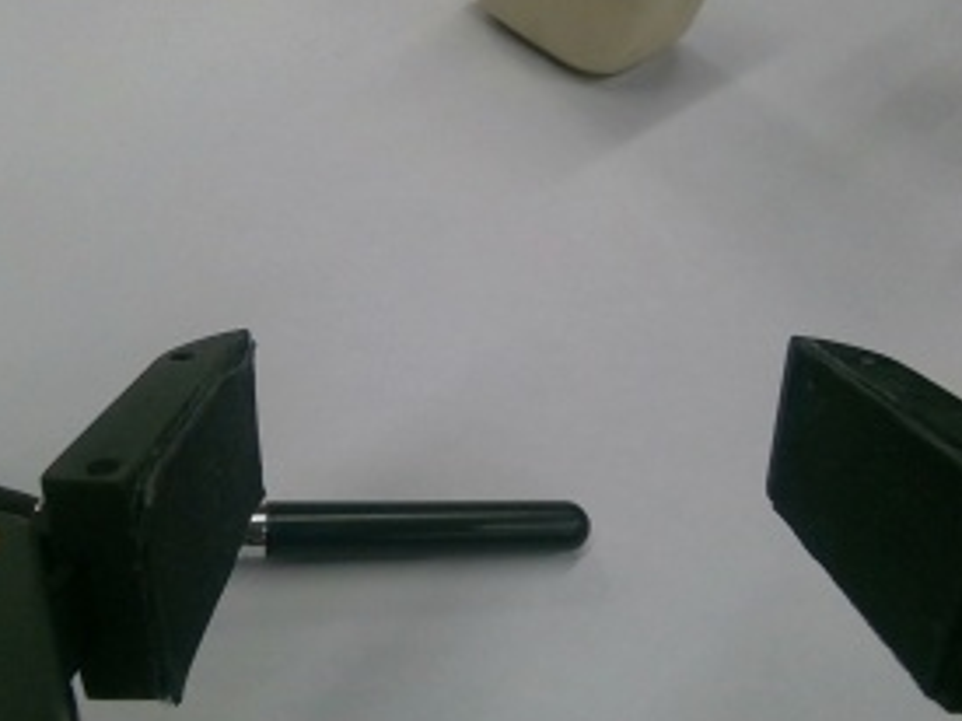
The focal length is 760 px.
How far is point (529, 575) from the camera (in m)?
0.179
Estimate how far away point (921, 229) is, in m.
0.297
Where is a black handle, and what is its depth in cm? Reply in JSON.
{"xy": [309, 526], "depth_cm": 16.5}
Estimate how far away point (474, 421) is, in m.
0.203
